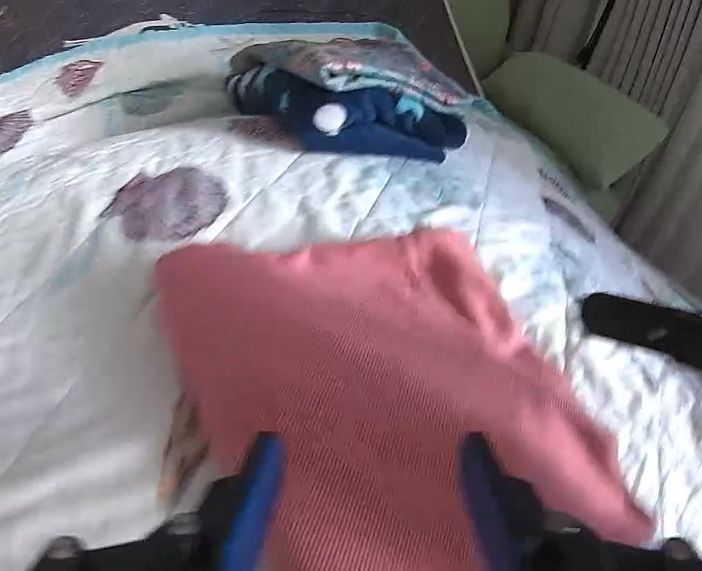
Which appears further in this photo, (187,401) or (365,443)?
(187,401)

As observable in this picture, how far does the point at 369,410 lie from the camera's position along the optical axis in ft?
0.61

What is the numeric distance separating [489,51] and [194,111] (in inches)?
40.07

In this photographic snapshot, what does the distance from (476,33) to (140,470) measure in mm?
1409

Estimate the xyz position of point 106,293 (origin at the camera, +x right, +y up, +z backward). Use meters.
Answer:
(-0.164, -0.001, -0.253)

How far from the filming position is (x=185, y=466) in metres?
0.18

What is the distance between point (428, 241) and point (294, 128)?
223 millimetres

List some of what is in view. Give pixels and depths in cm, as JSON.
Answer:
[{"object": "bed", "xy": [42, 315], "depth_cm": 23.0}]

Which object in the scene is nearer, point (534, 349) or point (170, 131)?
point (534, 349)

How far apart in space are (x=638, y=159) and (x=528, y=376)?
0.96 meters

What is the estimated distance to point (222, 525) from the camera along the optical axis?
2.86 inches

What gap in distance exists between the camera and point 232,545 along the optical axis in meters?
0.07

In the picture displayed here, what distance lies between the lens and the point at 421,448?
17.5 centimetres

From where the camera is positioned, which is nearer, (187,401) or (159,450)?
(159,450)

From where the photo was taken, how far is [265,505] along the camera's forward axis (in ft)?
0.30

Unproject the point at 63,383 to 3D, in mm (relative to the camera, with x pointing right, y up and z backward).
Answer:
(-166, -50, -200)

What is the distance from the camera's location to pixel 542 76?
105.6 centimetres

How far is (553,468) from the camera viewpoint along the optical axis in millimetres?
184
